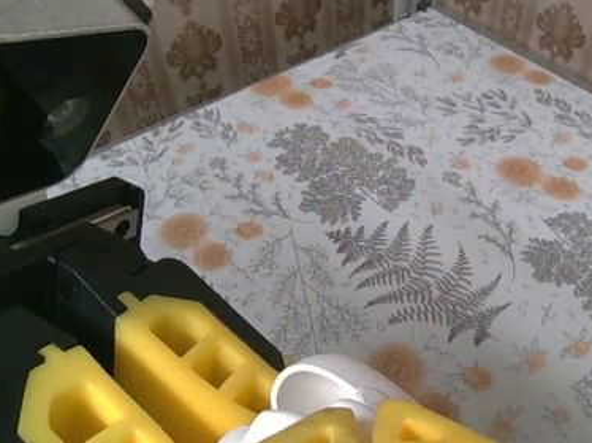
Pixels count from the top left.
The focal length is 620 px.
What's the range from the camera to point (532, 121)? -> 60.3 centimetres
Is point (372, 26) nearer the camera than point (140, 401), or is it the reverse? -> point (140, 401)
What depth does the camera see point (315, 337) at? -> 45.2 centimetres
What's the depth of point (170, 87) in this frame? -> 71.3 centimetres
In this picture, how far from the camera is point (350, 261)? -> 49.7 centimetres
dist point (86, 64) to point (350, 261)? -> 40.8 centimetres
What is the direct line distance between point (170, 87) and point (372, 26)? -> 30.1 centimetres
